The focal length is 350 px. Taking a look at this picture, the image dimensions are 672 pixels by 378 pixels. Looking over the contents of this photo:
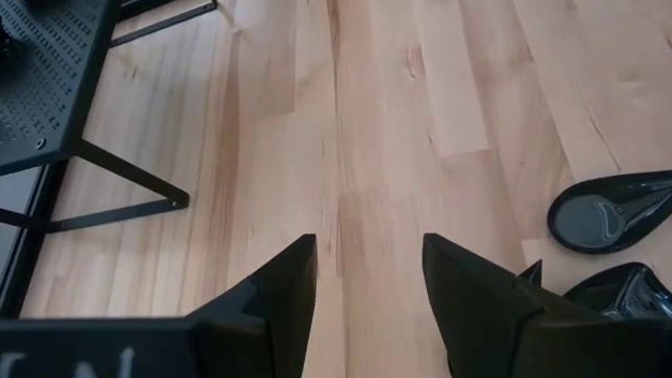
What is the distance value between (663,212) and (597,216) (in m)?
0.03

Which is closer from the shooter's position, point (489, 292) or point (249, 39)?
point (489, 292)

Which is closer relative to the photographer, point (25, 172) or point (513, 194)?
point (513, 194)

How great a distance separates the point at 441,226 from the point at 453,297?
20.0 cm

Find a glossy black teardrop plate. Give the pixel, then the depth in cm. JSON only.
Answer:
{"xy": [615, 210], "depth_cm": 22.6}

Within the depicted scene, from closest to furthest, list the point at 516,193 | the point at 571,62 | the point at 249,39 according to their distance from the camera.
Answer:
the point at 516,193 < the point at 571,62 < the point at 249,39

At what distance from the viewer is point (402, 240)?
0.28 m

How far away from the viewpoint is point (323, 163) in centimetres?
33.3

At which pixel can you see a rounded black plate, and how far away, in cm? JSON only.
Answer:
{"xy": [627, 293], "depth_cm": 19.8}

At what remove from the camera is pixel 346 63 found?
1.221ft

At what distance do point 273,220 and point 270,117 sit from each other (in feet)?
0.39

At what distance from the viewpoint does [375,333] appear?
0.26m

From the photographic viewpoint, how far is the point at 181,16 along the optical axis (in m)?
0.52

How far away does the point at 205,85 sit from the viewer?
17.26 inches

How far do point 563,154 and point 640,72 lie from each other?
0.300ft

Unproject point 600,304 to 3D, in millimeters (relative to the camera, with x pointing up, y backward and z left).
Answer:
(-69, -202, -158)

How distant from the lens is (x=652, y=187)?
21.8 cm

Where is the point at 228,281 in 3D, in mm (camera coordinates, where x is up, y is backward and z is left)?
(-85, -320, 99)

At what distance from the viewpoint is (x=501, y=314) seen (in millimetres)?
63
